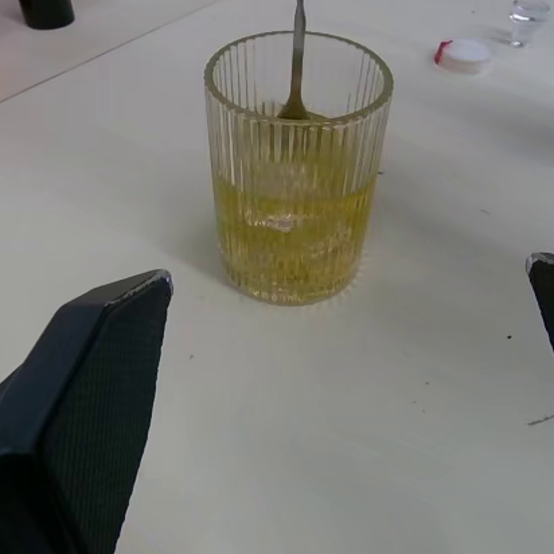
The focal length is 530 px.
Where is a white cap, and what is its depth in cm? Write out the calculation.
Position in the image: (461, 55)
Endpoints: (436, 56), (491, 56)
Span in pixels = 491 − 436 = 55 px
Actual span ≈ 4.1 cm
Distance from the camera = focal length × actual span / span in pixels = 530 × 4.1 / 55 = 39.5 cm
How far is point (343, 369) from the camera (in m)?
0.213
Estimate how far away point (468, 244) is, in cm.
26.3
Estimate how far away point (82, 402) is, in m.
0.064
